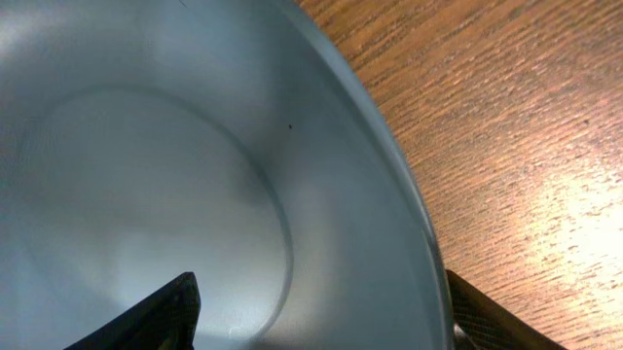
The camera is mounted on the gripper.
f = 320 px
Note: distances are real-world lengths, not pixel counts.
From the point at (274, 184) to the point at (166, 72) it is five centimetres.
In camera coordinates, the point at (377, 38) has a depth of nine centimetres.
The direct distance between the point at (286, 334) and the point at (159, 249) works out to six centimetres.
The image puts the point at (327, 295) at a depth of eleven centimetres.
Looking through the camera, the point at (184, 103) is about ten centimetres away.
